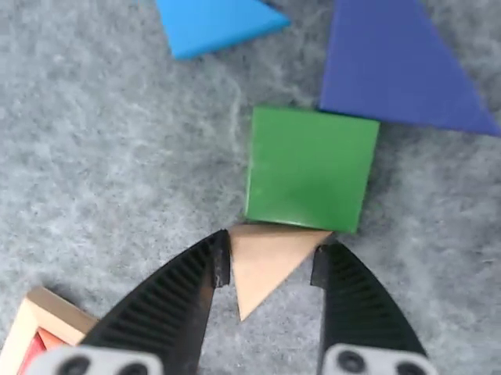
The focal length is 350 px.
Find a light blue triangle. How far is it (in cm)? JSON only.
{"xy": [210, 24], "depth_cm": 9.6}
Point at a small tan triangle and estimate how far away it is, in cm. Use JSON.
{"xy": [265, 266], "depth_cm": 11.5}
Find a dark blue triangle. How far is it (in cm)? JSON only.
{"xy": [391, 66], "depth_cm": 9.2}
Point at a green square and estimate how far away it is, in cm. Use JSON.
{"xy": [308, 169], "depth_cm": 10.5}
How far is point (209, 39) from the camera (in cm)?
9.7
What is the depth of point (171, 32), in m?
0.099
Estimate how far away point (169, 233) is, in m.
0.133
